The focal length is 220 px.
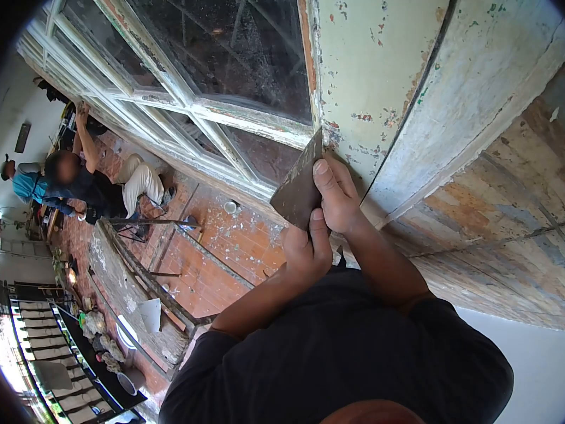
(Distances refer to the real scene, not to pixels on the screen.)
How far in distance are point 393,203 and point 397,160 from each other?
4.35 inches

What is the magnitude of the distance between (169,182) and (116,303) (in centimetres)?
155.2

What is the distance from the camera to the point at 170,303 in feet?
1.718

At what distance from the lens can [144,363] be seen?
4.553 ft

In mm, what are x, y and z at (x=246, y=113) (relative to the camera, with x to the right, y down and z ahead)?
(-50, -132, 268)

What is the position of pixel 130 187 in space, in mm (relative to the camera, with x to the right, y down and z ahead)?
(-1184, -202, 1378)

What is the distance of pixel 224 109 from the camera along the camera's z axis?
0.915 feet

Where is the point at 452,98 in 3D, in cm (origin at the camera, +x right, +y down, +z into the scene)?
(10.0, -7.0, 8.6)

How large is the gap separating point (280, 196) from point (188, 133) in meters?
0.564

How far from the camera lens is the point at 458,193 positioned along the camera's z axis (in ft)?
0.440

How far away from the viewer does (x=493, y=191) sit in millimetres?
101

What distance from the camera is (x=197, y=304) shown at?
1.475 m

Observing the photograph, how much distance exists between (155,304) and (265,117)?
57.0 cm

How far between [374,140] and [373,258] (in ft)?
0.591

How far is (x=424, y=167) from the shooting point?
166mm

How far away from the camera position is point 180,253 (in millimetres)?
1644

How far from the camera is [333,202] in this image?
0.765 ft
